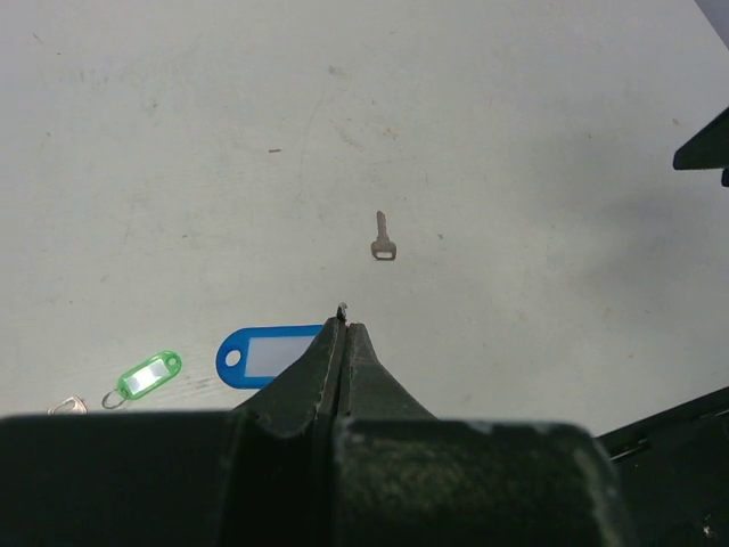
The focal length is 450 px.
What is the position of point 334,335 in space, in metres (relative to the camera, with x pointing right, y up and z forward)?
(-0.008, -0.016, 0.127)

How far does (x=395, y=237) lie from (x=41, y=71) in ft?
1.22

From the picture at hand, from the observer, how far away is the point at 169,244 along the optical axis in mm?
385

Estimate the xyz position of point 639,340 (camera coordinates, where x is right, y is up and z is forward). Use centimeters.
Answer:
(28.0, -6.2, 44.8)

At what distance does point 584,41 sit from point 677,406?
474 mm

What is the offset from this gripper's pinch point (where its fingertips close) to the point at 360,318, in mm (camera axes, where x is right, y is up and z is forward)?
(4, -18, 247)

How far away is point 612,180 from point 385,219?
0.935ft

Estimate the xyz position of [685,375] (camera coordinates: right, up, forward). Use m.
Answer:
(0.324, -0.097, 0.443)

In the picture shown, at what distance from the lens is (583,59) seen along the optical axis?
583 millimetres

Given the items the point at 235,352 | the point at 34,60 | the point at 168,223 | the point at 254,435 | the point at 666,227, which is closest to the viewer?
the point at 254,435

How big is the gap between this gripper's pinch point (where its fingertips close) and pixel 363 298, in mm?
255

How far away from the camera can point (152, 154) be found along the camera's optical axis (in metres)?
0.41

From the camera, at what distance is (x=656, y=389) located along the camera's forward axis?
432 mm

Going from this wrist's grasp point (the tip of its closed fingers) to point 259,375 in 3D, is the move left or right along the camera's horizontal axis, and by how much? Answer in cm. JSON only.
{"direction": "left", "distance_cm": 7.8}

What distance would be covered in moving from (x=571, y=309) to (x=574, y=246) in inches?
2.84

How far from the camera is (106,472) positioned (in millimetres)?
32

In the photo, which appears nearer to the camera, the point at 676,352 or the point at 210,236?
the point at 210,236

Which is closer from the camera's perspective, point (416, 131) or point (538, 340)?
point (538, 340)

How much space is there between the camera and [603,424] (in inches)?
16.05

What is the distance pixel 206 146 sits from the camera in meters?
0.43

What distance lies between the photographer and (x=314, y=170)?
440mm

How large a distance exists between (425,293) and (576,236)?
190 mm

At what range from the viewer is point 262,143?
0.44 m

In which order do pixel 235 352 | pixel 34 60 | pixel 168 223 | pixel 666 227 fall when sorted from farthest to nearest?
pixel 666 227
pixel 34 60
pixel 168 223
pixel 235 352

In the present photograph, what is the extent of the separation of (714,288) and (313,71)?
0.50 meters

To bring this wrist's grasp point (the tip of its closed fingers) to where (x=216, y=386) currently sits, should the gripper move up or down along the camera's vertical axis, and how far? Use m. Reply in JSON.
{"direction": "down", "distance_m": 0.069}

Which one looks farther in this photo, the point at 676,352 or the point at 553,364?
the point at 676,352
